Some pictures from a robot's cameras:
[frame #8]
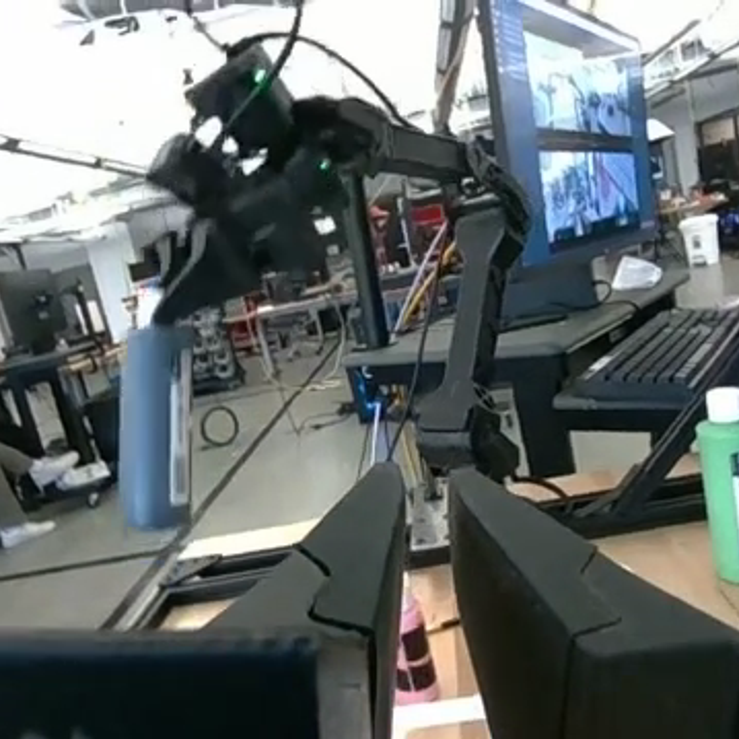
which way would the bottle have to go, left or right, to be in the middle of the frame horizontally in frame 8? Right
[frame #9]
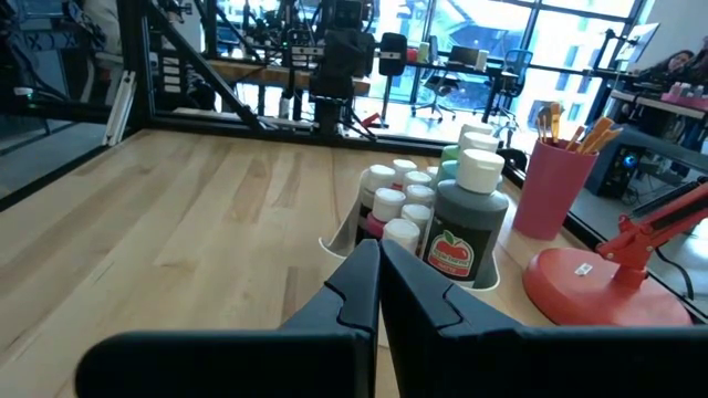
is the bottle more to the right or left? Right
